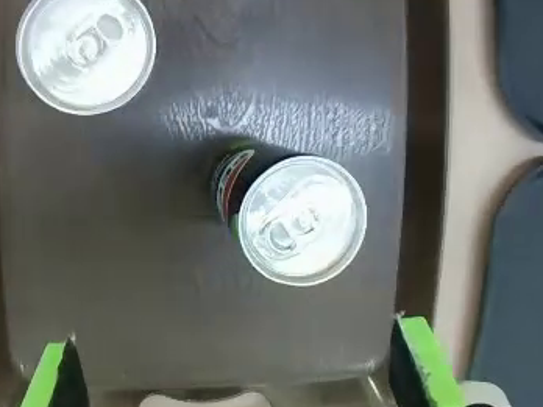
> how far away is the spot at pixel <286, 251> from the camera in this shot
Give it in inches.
I'd estimate 8.7 in.
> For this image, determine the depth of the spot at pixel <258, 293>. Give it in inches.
Depth: 13.8 in.
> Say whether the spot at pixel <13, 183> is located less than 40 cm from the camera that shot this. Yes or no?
yes
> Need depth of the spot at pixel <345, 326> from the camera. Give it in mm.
The depth is 368 mm.
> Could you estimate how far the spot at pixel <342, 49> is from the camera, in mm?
It's about 335 mm away.
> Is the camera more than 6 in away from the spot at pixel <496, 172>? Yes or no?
yes
